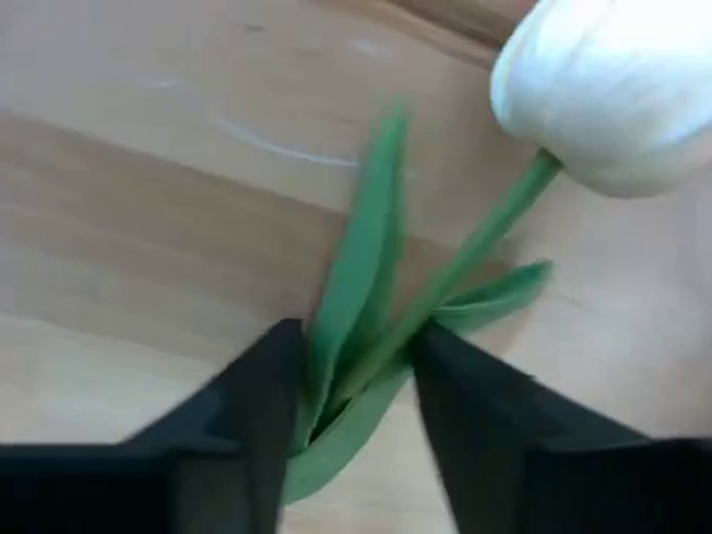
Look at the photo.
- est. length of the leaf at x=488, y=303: 1.0 inches.
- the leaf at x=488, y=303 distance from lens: 3.9 inches.
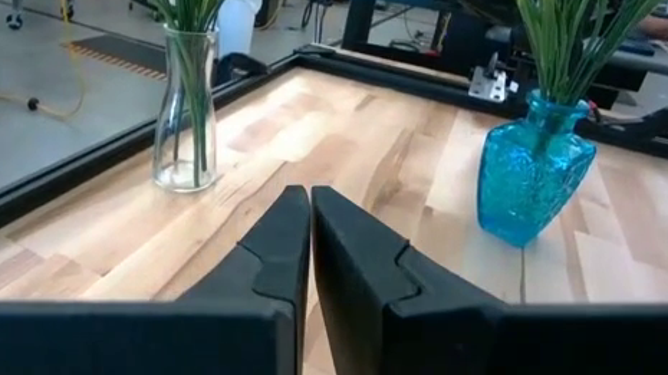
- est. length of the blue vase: 4.8 inches.
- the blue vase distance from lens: 14.3 inches.
